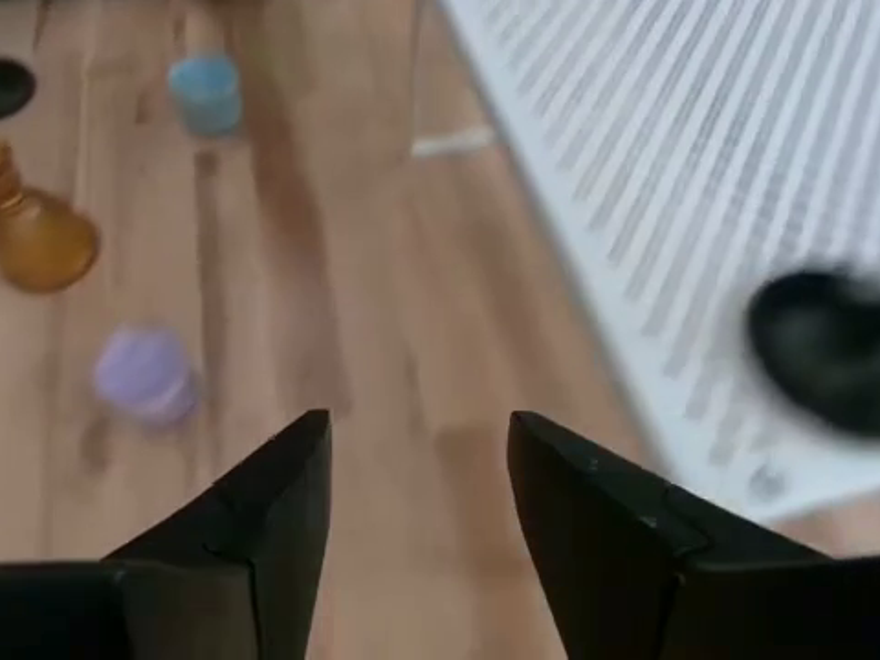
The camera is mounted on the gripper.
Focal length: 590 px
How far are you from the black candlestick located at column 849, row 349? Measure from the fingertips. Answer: 6.6 in
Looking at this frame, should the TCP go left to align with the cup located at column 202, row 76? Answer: Yes
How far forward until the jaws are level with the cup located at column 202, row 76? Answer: 15.2 in
